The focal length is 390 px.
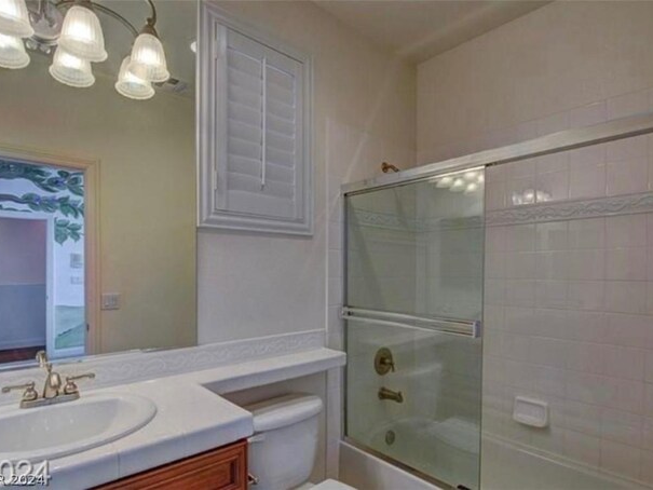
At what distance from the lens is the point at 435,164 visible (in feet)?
5.71

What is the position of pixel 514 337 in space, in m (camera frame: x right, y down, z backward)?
(0.97, 0.48, -2.06)

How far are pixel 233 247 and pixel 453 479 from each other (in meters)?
1.37

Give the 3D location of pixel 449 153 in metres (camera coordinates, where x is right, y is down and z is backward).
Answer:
(0.74, -0.55, -2.39)

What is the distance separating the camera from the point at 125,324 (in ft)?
4.57

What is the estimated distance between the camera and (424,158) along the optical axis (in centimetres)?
251

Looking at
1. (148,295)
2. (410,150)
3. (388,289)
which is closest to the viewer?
(148,295)

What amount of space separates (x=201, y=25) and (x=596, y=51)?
5.75 feet

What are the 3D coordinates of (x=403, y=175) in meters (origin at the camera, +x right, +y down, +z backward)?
(0.36, -0.33, -1.88)

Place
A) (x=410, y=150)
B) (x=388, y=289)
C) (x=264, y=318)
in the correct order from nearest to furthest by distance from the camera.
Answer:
(x=264, y=318), (x=388, y=289), (x=410, y=150)

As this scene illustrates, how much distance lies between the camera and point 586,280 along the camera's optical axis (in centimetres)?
185

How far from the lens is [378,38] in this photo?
2.25 metres

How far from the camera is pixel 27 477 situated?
0.80 metres

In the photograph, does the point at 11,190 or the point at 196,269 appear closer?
the point at 11,190

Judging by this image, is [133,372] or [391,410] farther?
[391,410]

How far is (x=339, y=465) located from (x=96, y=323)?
56.1 inches

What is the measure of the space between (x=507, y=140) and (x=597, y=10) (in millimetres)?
654

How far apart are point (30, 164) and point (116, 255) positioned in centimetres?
38

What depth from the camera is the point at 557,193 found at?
194 centimetres

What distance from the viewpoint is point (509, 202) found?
2.09 metres

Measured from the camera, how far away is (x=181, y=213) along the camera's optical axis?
152 centimetres

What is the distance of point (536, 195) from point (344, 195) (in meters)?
0.96

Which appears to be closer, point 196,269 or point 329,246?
point 196,269
